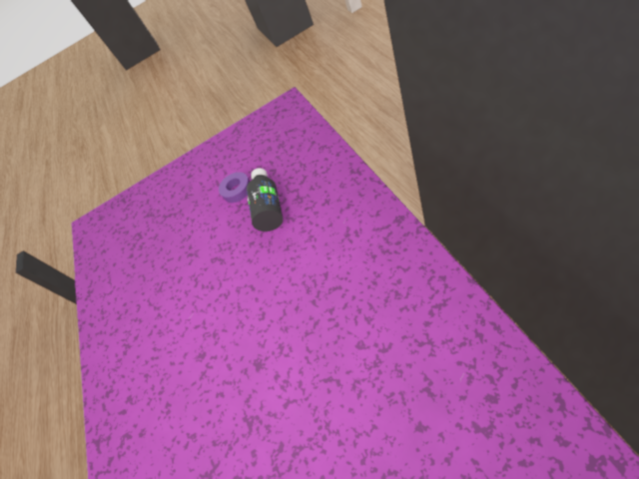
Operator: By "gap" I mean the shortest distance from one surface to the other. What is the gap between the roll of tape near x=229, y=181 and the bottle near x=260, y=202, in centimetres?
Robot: 1.6 centimetres
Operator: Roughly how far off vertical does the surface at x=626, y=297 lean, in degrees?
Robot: 0 degrees
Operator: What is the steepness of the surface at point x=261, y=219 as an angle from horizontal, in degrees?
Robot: 89 degrees
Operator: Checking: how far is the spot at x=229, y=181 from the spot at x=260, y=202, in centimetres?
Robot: 15.1 centimetres
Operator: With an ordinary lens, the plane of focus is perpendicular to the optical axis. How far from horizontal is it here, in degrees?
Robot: 38 degrees
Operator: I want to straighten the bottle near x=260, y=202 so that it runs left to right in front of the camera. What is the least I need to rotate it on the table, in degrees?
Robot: 77 degrees
